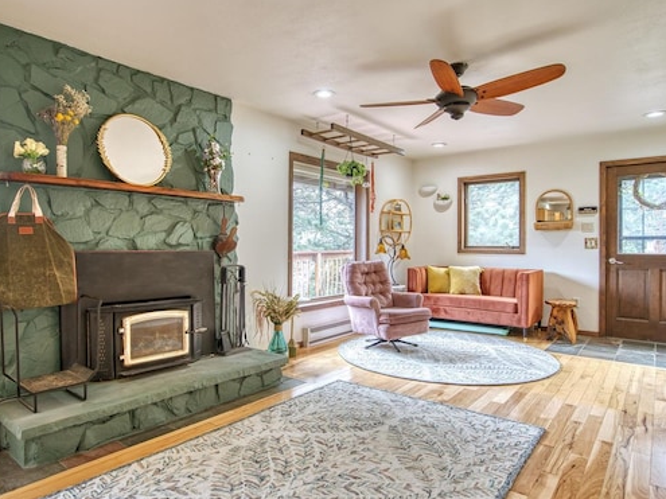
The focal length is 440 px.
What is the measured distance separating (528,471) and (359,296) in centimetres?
264

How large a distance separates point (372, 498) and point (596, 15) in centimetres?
293

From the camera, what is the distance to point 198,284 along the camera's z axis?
368cm

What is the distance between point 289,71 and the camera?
11.3 ft

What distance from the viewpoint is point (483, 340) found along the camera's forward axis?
5361 mm

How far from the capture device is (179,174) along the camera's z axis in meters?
3.67

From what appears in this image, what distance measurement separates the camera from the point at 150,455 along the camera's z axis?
2395 millimetres

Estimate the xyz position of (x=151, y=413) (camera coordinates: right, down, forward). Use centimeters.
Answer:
(-117, 106, 276)

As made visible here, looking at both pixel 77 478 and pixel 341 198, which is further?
pixel 341 198

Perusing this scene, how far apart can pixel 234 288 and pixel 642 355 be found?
4336mm

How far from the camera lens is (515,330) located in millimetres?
6051

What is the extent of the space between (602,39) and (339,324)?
3.86 m

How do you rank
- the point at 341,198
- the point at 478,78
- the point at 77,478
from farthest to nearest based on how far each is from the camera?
the point at 341,198 → the point at 478,78 → the point at 77,478

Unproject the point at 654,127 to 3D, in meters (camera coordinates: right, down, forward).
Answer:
(3.68, -1.41, 5.32)

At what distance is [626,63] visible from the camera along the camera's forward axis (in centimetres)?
340

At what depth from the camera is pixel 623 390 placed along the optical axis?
3.75 metres

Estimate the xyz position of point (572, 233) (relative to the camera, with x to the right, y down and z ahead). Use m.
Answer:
(3.10, -0.21, 5.96)

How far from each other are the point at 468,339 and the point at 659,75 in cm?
317

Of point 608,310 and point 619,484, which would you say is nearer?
point 619,484

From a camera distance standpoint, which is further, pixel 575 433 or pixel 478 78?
pixel 478 78

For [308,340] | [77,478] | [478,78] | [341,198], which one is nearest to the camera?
[77,478]

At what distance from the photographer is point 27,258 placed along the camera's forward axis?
2.51 metres

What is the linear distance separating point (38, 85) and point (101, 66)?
19.6 inches
